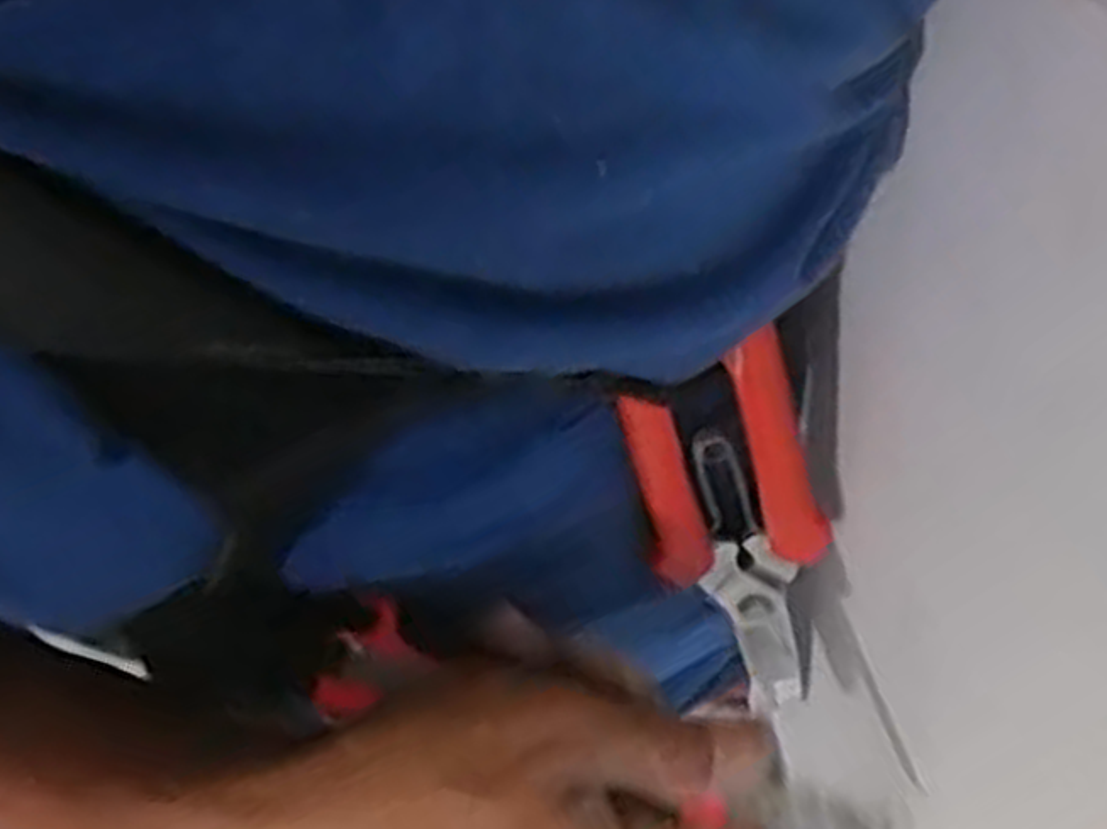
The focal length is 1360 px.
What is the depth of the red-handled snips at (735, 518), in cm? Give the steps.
Opposite edges: (699, 378), (786, 704)
Physical size ≈ 10.4 cm
Size in the image = √((786 - 699)² + (704 - 378)²) = 337 px
Depth = focal length · physical size / size in the image = 1360 · 10.4 / 337 = 42.0 cm
